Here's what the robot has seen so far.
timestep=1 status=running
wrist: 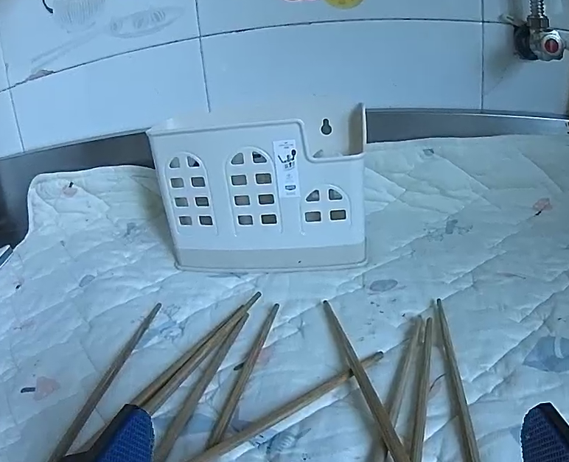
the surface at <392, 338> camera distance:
319 millimetres
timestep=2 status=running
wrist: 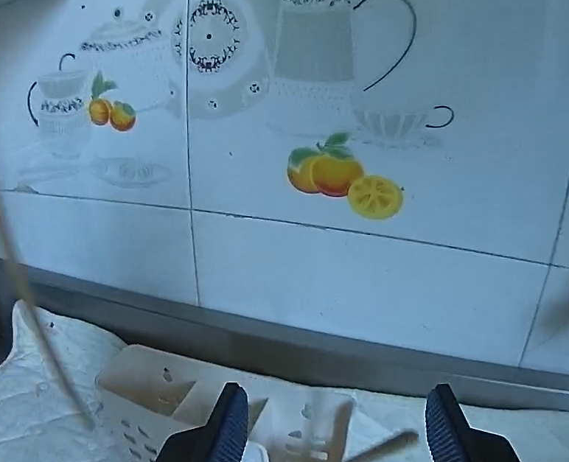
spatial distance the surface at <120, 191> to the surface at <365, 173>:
257 millimetres
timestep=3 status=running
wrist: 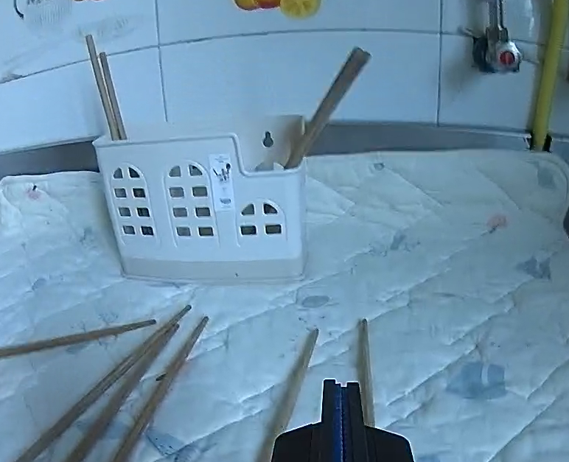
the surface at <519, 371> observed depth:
275 millimetres
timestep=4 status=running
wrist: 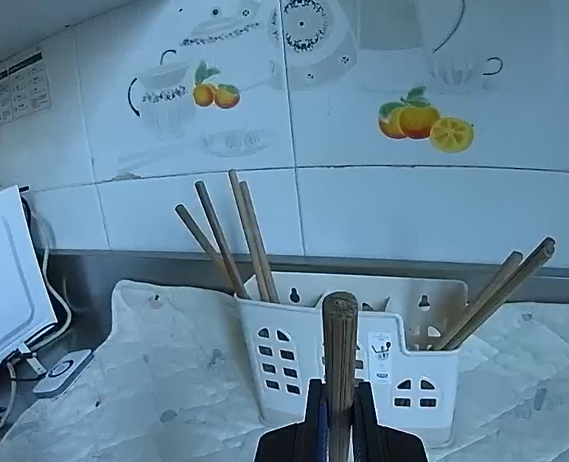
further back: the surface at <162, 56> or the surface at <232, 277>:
The surface at <162, 56>
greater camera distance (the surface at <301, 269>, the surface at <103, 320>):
The surface at <103, 320>
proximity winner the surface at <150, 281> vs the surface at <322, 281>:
The surface at <322, 281>
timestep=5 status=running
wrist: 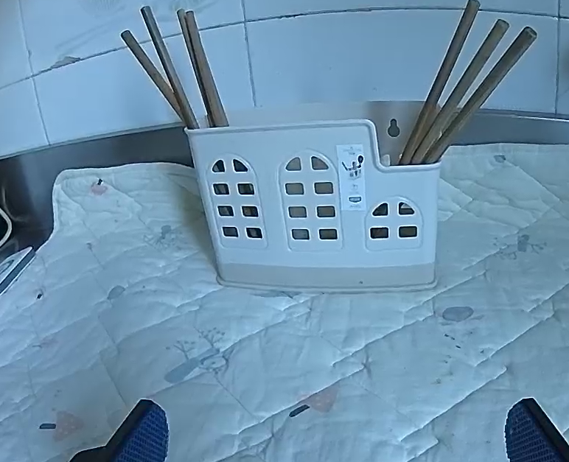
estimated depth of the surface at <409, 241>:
342 millimetres
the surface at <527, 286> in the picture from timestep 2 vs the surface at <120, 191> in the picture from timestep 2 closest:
The surface at <527, 286> in the picture from timestep 2
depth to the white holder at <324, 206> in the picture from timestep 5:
340 millimetres
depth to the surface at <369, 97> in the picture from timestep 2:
341 millimetres
